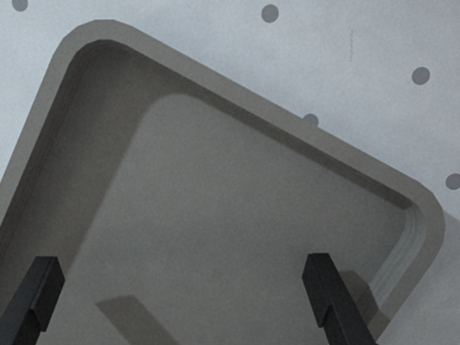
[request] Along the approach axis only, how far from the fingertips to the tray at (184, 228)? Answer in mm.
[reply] 13 mm ahead.
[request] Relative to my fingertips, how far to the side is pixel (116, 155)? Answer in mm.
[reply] I'd say 26 mm left.
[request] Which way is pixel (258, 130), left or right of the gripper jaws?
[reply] For pixel (258, 130), it's right.
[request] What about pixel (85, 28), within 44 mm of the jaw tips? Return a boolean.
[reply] false
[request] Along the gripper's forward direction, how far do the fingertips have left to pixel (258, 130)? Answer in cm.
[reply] Around 2.8 cm to go.
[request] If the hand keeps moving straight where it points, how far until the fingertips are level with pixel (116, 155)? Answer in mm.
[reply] About 28 mm.
